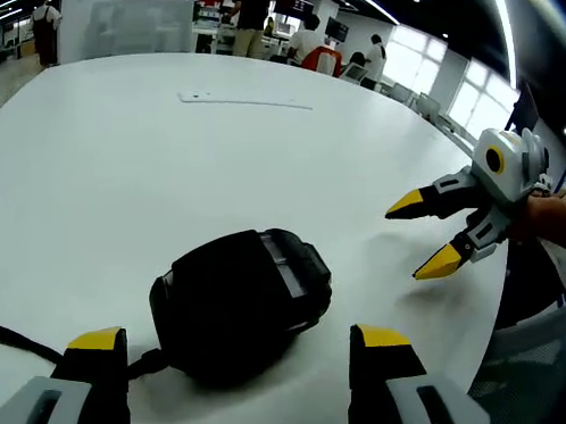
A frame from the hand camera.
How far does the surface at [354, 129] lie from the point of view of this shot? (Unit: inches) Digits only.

17.6

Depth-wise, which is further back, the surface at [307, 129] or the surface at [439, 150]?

surface at [439, 150]

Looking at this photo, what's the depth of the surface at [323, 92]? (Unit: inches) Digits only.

23.4

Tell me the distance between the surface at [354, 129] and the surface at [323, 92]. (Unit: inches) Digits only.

8.6

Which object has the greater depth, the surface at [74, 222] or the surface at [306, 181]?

surface at [306, 181]

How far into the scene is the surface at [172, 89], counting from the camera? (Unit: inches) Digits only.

14.9

